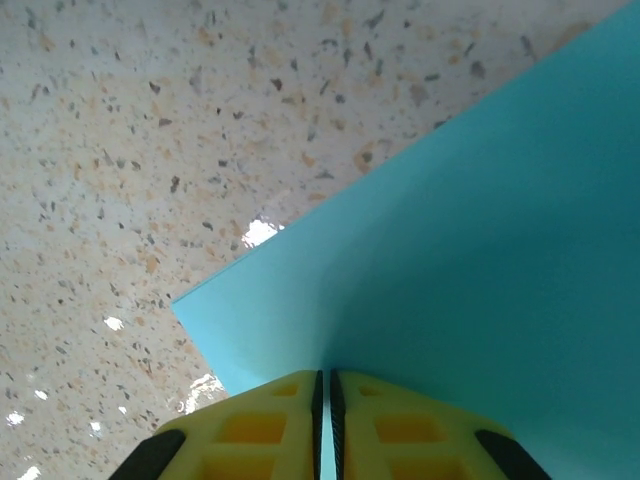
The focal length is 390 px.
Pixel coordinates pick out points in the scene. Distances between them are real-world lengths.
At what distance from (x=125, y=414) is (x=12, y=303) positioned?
0.056m

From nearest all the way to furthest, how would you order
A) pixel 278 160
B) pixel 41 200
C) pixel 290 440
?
1. pixel 290 440
2. pixel 278 160
3. pixel 41 200

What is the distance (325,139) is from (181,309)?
6.1cm

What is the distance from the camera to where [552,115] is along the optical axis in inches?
2.44

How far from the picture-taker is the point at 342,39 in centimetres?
7.1

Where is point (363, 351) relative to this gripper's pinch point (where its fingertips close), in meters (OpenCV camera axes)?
(0.008, -0.011, -0.006)

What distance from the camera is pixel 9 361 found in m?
0.146

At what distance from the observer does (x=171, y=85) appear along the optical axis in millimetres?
86

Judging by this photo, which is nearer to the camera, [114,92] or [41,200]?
[114,92]

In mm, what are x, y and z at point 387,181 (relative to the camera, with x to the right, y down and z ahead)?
(13, -12, 75)

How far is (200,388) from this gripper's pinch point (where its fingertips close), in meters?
0.041

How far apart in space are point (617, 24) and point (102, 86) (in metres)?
0.103

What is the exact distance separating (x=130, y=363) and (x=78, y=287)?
2.8 centimetres

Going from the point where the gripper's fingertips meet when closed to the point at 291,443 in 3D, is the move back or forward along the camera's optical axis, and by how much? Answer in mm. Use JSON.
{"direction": "back", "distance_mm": 34}

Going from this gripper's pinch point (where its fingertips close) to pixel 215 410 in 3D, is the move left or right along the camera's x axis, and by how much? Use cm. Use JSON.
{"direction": "left", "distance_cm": 2.0}

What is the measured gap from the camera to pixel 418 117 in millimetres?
70

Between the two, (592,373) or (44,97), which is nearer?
(592,373)

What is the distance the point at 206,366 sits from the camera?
10.8 cm

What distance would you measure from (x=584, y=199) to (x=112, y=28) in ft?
0.336

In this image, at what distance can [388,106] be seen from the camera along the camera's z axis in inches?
2.80

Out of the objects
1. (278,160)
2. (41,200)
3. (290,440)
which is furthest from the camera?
(41,200)

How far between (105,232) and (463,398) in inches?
3.92

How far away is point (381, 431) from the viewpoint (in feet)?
0.228

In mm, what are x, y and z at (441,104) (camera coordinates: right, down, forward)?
(21, -24, 68)

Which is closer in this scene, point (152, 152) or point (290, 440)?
point (290, 440)

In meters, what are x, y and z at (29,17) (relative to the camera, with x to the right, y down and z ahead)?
(-0.072, -0.056, 0.095)

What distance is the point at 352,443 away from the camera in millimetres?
59
